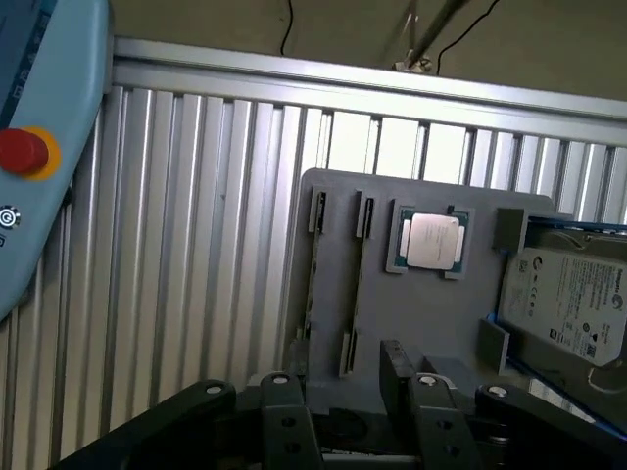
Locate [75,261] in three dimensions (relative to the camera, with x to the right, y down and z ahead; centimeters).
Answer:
(-19.5, 1.8, 31.5)

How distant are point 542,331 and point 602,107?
20.2cm

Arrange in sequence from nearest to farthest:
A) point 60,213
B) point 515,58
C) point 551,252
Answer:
point 551,252
point 60,213
point 515,58

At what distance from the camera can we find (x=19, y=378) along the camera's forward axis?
12.62 inches

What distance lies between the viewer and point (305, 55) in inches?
43.20

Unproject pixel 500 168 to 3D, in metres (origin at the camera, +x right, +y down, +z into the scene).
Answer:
(0.155, -0.059, 0.317)

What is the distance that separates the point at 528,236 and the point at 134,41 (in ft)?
1.110

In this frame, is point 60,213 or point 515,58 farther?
point 515,58

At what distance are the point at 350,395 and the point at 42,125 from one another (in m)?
0.307

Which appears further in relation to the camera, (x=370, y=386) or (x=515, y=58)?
(x=515, y=58)

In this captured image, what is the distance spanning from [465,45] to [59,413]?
1.255 m

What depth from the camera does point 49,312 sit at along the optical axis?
0.318 metres

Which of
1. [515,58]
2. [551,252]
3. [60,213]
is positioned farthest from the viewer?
[515,58]

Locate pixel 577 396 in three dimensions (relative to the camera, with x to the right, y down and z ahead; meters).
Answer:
(0.155, 0.092, 0.223)

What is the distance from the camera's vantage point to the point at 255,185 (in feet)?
1.033

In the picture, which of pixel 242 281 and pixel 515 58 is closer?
pixel 242 281

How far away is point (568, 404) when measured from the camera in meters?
0.336

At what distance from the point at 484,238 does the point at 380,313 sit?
105 mm

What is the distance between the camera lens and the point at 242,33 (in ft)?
3.589

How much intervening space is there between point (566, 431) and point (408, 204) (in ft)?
0.750

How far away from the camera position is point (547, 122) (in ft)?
1.039

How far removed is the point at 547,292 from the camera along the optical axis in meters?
0.257

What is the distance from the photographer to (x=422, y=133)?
31.7 cm
